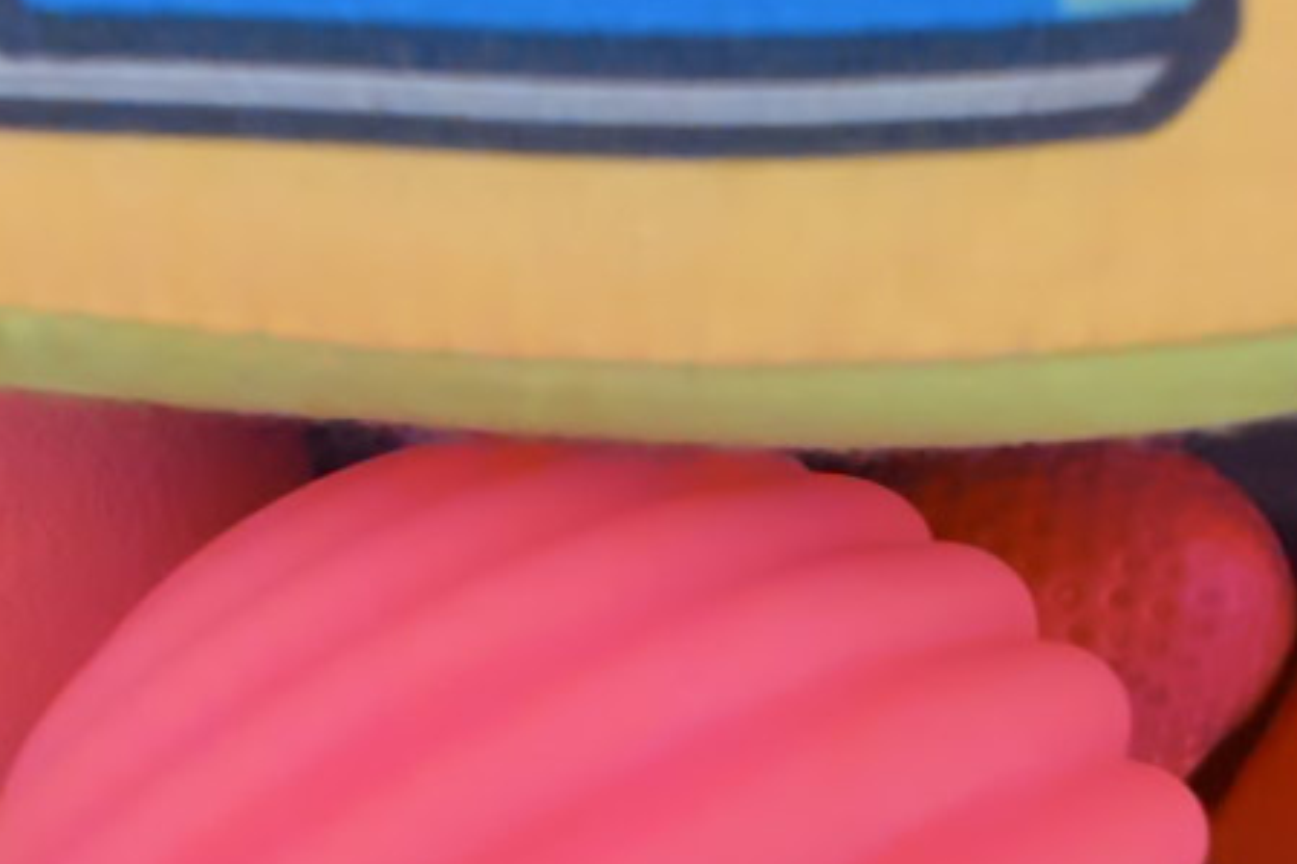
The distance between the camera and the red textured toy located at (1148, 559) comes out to 11.4 centimeters.
